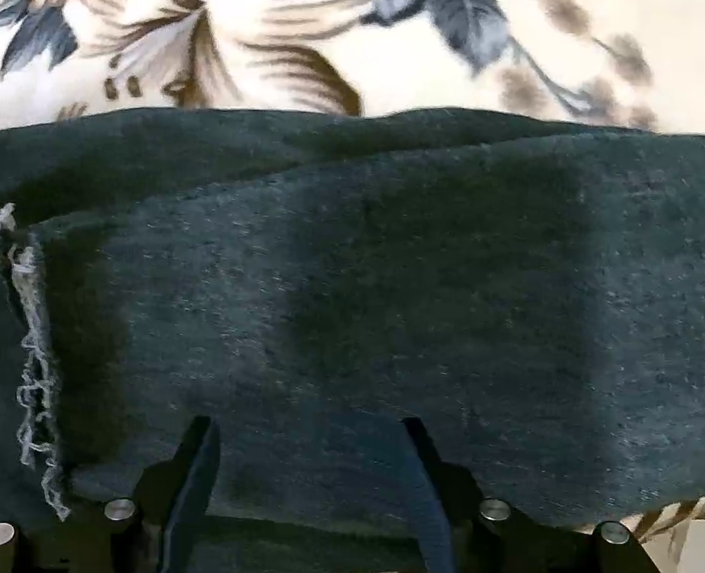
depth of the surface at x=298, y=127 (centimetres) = 16
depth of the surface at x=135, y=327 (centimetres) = 15
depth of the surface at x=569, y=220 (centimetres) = 14
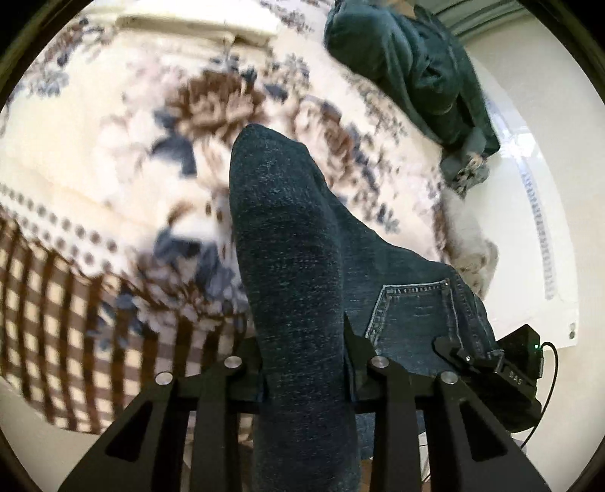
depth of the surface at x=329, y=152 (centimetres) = 36
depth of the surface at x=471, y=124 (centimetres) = 57
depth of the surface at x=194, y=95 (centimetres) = 23
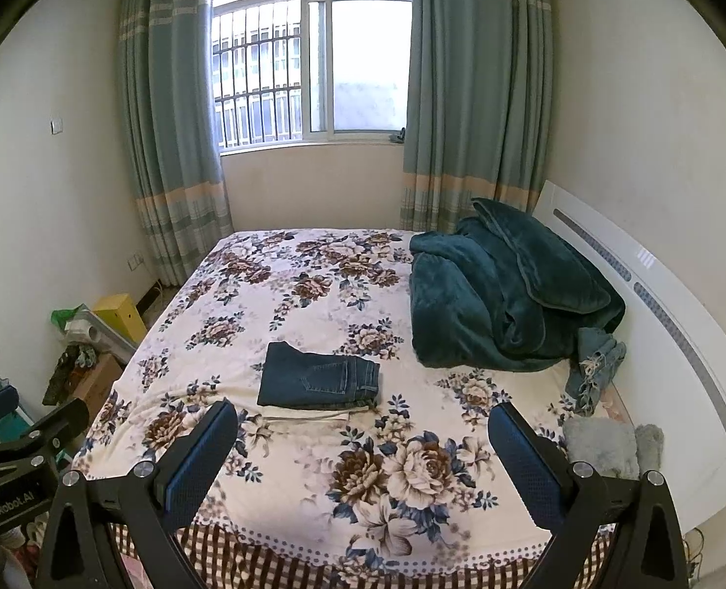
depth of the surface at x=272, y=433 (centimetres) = 67
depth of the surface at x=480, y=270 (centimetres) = 95
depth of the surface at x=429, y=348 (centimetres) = 85
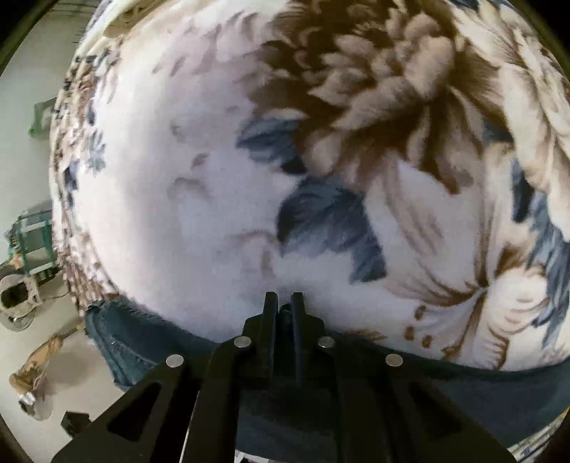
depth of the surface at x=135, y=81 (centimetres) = 14
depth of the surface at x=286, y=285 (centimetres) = 14
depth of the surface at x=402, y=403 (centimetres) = 5
